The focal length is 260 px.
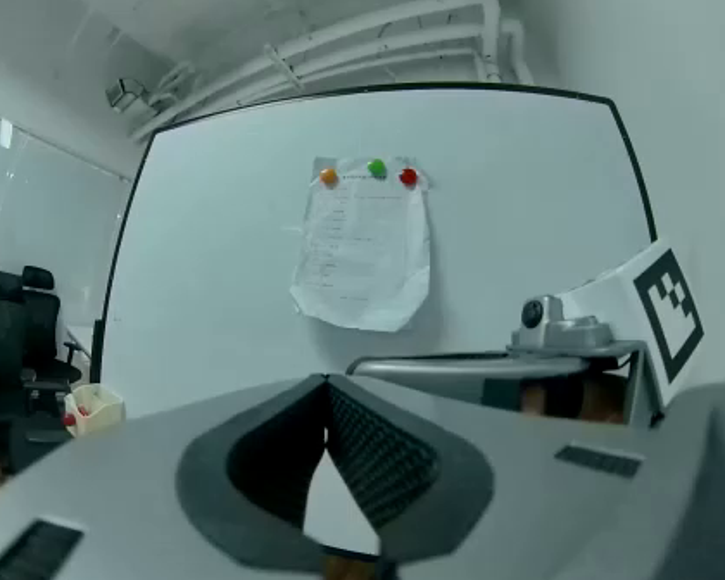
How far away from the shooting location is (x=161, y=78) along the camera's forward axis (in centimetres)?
166.9

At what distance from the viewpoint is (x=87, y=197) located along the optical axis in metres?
1.525

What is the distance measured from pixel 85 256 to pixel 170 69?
218.7cm

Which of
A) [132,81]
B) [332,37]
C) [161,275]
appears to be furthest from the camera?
[132,81]

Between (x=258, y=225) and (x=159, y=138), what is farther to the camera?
(x=159, y=138)

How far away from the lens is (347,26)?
1036 millimetres

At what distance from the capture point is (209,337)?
16.91 inches

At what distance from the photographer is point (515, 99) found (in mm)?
400

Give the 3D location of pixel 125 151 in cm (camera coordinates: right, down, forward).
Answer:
(-242.9, -136.9, 175.6)

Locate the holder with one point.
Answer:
[88, 404]

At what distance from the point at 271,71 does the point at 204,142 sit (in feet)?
4.928

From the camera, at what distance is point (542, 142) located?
0.386 meters

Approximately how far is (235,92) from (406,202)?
1.982m

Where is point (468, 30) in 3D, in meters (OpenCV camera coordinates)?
(0.641, -1.344, 0.959)

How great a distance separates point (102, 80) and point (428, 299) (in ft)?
11.194

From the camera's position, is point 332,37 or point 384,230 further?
point 332,37

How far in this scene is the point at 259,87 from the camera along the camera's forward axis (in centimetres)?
140.2

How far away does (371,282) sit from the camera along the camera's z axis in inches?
15.46
